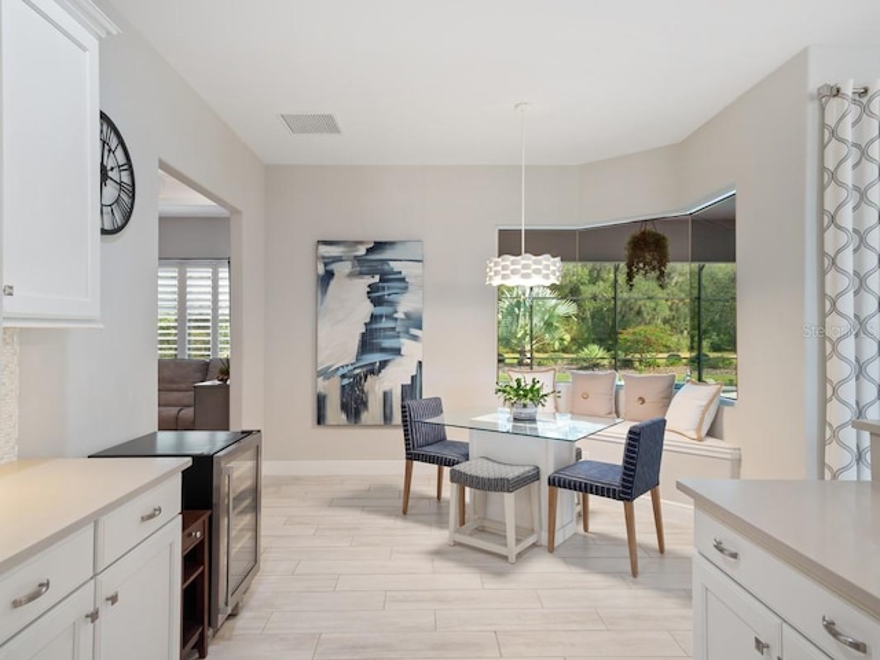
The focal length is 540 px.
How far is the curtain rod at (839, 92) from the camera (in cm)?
285.2
